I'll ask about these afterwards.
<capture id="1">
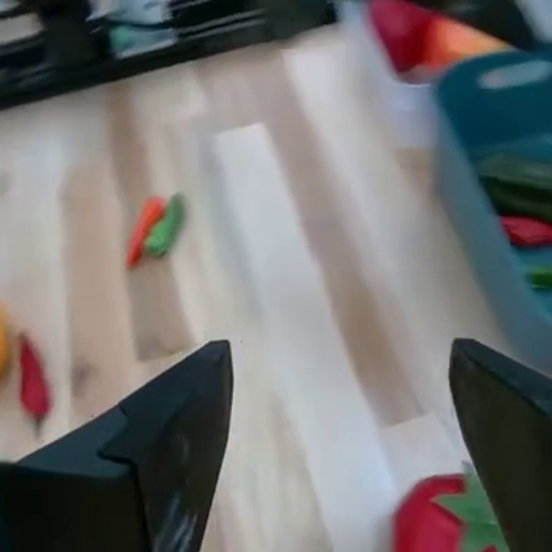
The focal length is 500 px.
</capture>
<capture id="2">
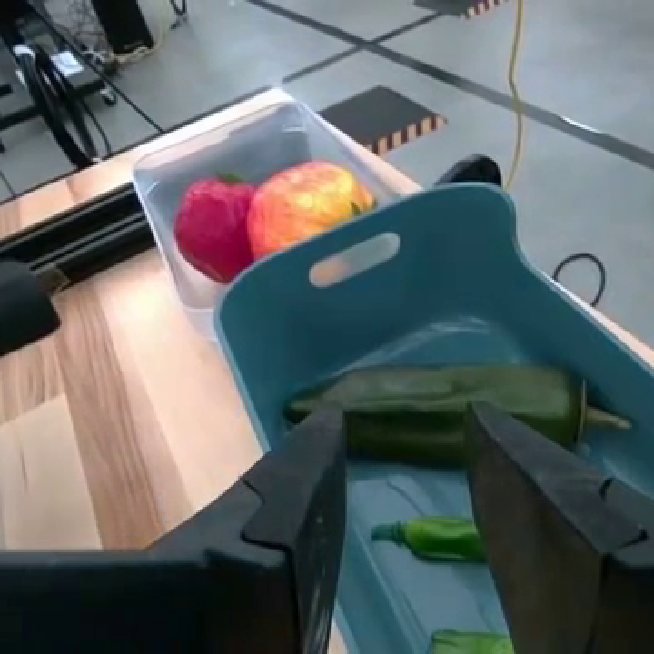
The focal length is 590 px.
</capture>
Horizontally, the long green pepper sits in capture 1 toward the left.
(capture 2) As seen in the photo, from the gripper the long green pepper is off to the right.
